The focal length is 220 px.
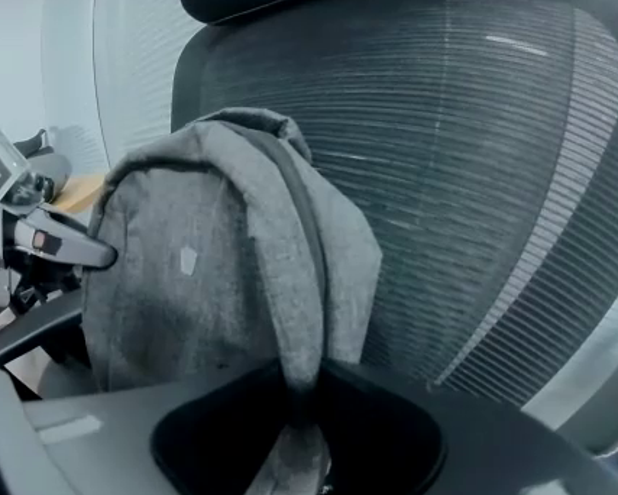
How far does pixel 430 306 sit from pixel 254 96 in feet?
1.24

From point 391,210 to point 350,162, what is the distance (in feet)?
0.26

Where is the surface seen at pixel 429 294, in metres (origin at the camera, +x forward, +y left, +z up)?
(0.273, -0.164, -0.063)

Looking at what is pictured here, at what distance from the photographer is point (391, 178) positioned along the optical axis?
0.25 metres

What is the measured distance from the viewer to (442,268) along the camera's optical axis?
10.11 inches

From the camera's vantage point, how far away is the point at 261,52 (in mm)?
226

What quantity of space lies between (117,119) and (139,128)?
0.14m

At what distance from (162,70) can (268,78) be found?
344mm

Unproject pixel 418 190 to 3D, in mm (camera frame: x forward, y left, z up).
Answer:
(243, -132, 69)

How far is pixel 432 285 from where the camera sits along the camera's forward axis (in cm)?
26.7

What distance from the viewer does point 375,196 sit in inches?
10.51

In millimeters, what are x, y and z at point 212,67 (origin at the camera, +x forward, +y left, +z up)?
(251, 139, 265)

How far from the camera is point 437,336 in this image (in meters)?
0.27

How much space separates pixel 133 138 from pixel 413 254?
0.76 meters

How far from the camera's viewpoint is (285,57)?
22.4 cm

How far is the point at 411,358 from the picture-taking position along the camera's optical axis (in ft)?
0.98

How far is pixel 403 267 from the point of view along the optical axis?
28.2cm
